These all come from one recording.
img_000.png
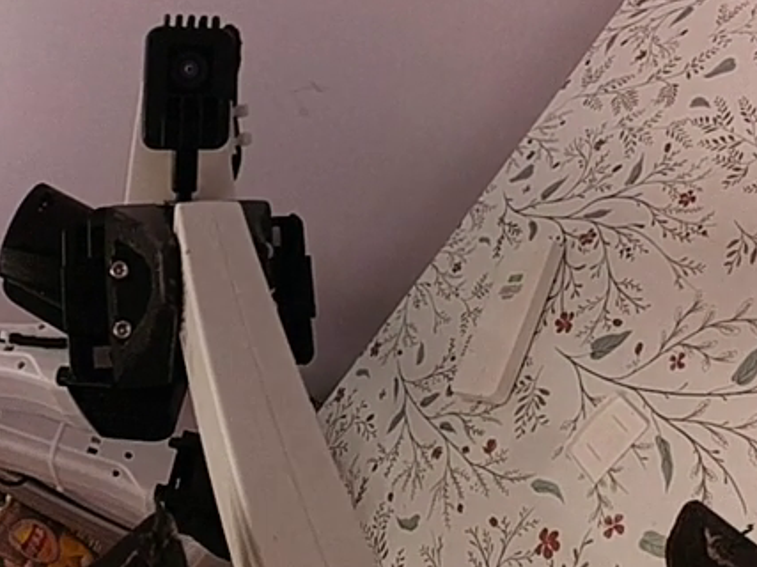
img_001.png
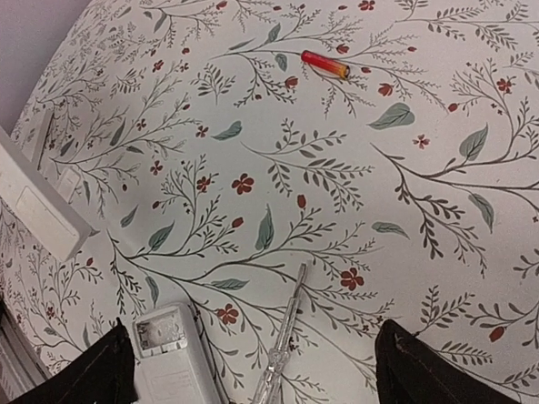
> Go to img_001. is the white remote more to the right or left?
left
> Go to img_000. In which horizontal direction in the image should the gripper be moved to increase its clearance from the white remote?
left
